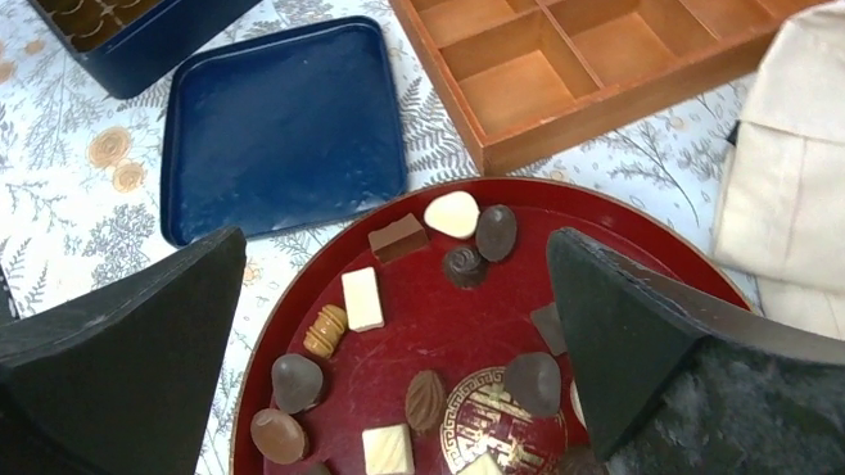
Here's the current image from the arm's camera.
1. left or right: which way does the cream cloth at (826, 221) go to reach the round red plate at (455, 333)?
left
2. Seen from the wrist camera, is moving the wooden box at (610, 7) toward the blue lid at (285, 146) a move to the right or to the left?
left
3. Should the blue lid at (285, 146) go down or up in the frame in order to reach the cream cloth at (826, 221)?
down
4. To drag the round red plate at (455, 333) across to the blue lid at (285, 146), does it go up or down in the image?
up
